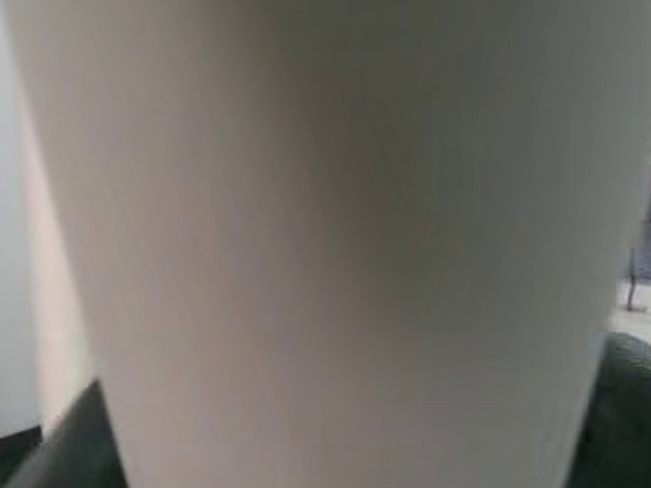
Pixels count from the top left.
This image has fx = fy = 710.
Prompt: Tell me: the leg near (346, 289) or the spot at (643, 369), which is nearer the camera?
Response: The leg near (346, 289)

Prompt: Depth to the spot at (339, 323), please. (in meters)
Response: 0.051 meters

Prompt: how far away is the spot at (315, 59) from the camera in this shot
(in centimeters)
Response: 4.4 centimeters

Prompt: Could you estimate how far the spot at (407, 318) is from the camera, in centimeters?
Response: 5.1 centimeters

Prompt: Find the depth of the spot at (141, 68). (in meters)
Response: 0.046 meters

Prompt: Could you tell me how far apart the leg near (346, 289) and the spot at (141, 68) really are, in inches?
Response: 0.8 inches

